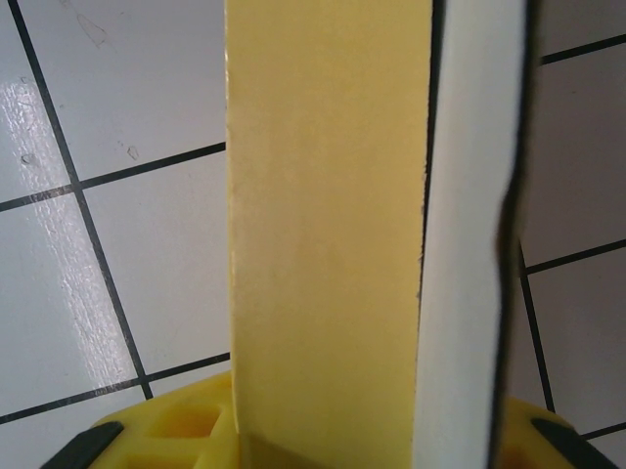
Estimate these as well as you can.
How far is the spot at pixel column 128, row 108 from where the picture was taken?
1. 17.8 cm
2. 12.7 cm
1
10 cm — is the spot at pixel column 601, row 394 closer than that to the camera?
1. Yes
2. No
2
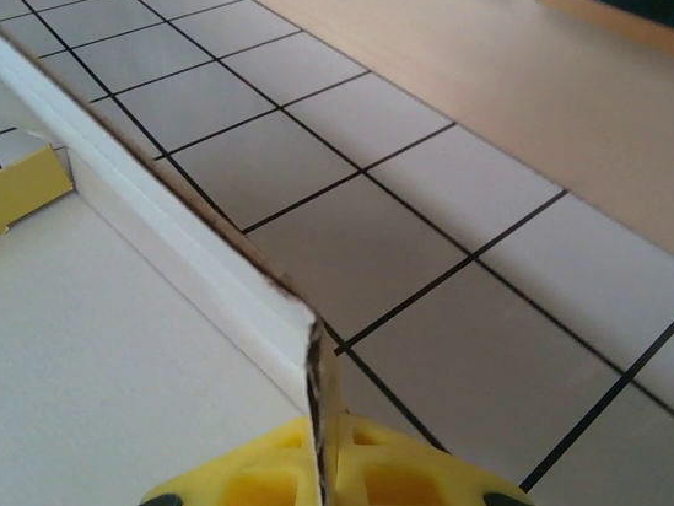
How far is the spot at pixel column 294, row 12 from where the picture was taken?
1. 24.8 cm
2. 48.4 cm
2
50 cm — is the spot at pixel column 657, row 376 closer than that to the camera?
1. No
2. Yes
2
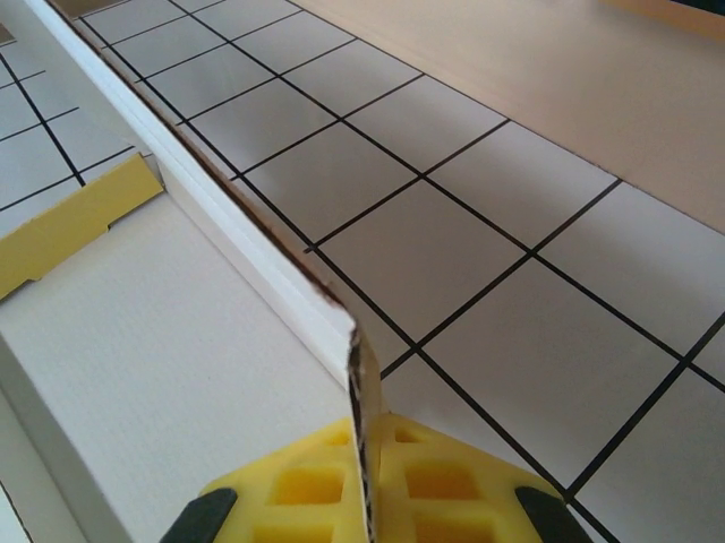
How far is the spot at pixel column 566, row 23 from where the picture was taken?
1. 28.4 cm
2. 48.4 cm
1
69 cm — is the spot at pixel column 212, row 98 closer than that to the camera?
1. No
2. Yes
2
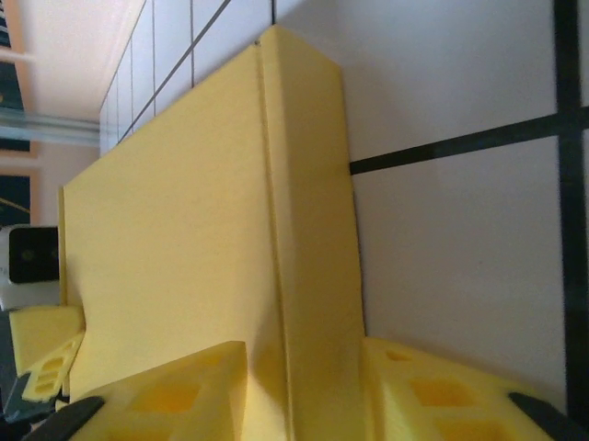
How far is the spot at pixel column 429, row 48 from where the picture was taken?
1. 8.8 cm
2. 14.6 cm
1
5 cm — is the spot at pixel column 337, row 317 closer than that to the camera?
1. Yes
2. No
2
